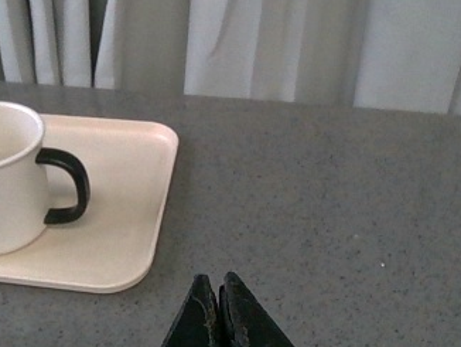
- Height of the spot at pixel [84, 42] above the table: 0.060 m
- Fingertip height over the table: 0.228 m
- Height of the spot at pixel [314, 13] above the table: 0.107 m
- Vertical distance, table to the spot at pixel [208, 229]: 0.000 m
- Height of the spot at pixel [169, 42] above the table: 0.057 m
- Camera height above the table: 0.302 m
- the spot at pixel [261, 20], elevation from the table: 0.103 m
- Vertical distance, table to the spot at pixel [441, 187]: 0.000 m
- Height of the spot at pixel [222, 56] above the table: 0.057 m
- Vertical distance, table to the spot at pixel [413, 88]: 0.035 m
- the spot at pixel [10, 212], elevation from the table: 0.046 m
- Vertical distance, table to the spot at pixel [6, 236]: 0.023 m
